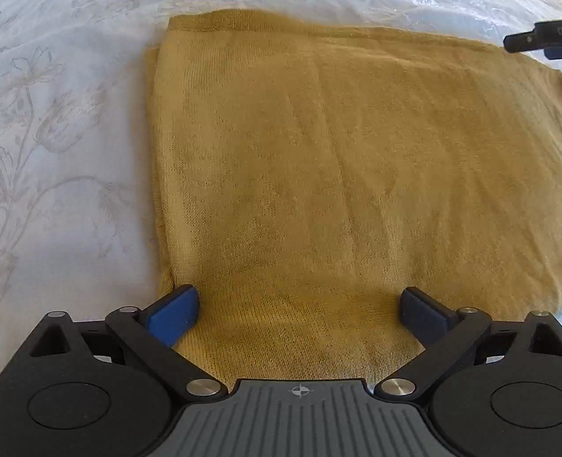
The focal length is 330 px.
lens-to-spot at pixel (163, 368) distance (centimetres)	6.8
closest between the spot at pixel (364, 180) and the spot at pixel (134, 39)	spot at pixel (364, 180)
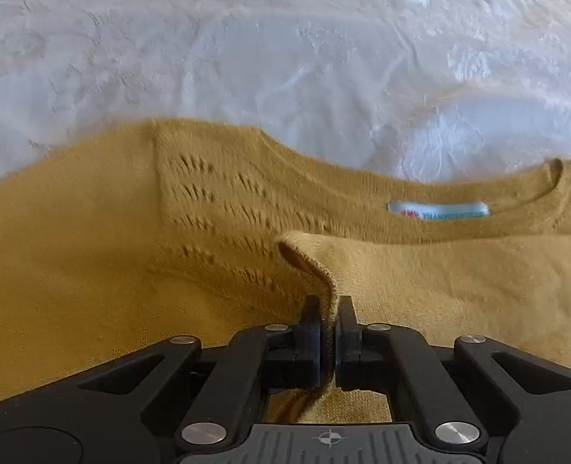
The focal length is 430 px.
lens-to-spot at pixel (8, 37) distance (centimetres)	20.8
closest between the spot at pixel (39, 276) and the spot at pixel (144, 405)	spot at pixel (144, 405)
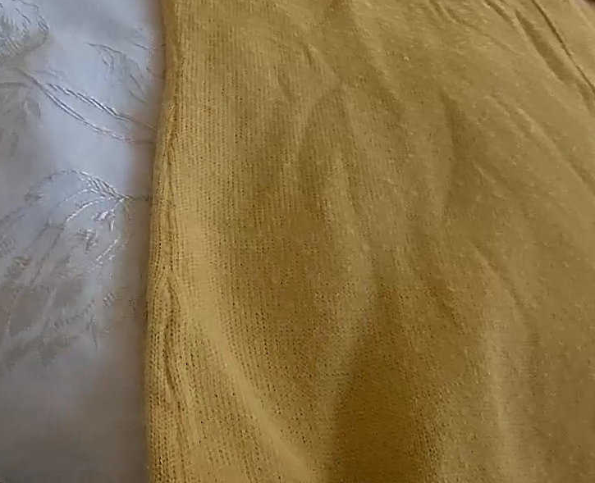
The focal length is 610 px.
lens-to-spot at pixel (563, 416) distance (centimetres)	16.4
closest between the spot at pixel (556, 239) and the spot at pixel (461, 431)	spot at pixel (461, 431)
